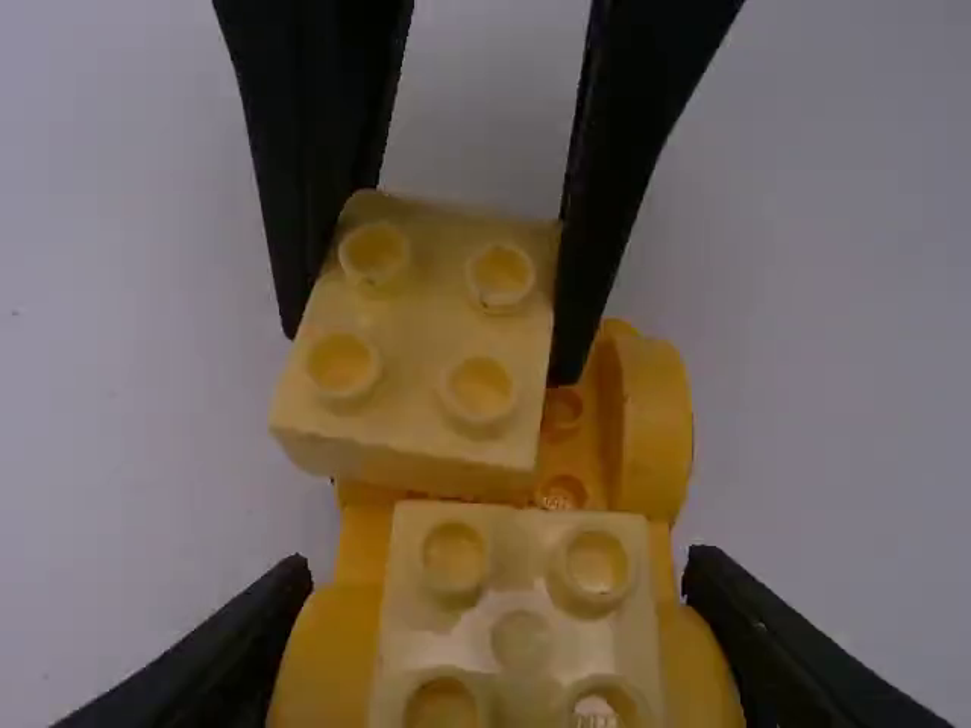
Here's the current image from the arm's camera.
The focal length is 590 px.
For the fingers to line up with the pale yellow studded block at (519, 642), the hand should shift 0.002 metres to the right.
The depth at the pale yellow studded block at (519, 642) is 0.067 metres.
